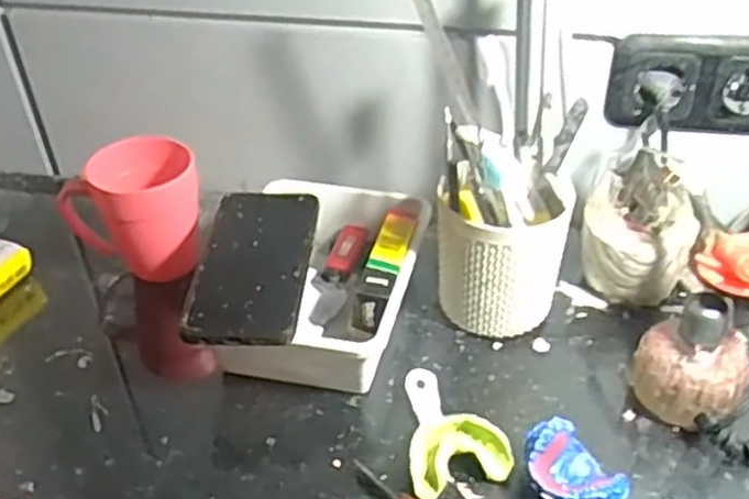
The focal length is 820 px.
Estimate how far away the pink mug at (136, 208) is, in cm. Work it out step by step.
Edges: (145, 135), (146, 281)
Actual size across the line of sight ≈ 11.8 cm
Apparent size = sqrt((146 - 145)^2 + (281 - 135)^2) = 146 px
Distance = focal length * actual size / apparent size = 820 * 11.8 / 146 = 66.3 cm
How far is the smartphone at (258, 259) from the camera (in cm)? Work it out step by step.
Edges: (249, 192), (249, 345)
Actual size across the line of sight ≈ 11.2 cm
Apparent size = 345 - 192 = 153 px
Distance = focal length * actual size / apparent size = 820 * 11.2 / 153 = 60.0 cm
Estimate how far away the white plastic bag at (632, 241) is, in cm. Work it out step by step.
Edges: (642, 149), (642, 306)
Actual size across the line of sight ≈ 12.5 cm
Apparent size = 306 - 149 = 157 px
Distance = focal length * actual size / apparent size = 820 * 12.5 / 157 = 65.3 cm
